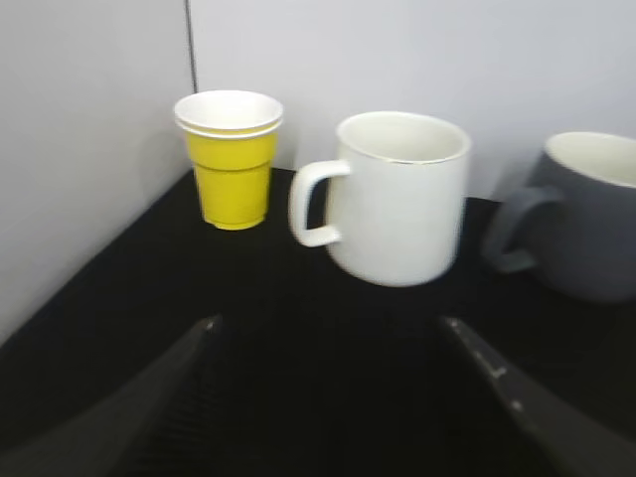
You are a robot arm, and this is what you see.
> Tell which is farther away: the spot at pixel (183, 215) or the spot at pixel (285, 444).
Probably the spot at pixel (183, 215).
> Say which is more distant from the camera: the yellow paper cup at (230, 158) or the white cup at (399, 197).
The yellow paper cup is further.
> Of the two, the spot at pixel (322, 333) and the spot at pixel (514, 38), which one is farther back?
That's the spot at pixel (514, 38).
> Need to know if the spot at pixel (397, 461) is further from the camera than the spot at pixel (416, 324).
No
